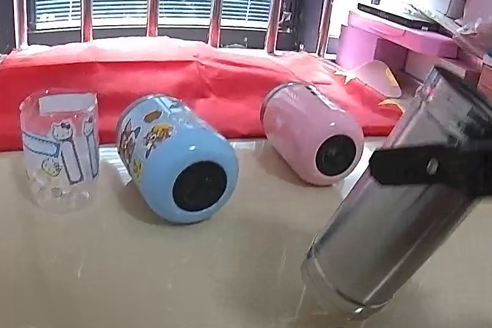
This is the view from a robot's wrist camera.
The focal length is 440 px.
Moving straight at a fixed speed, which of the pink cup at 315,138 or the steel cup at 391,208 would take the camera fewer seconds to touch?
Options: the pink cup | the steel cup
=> the steel cup
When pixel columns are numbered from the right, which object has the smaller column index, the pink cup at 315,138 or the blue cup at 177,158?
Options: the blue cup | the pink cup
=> the pink cup
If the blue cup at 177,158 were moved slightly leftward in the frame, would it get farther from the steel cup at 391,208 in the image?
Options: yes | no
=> yes
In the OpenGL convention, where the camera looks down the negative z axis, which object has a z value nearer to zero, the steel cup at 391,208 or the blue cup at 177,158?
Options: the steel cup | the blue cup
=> the steel cup
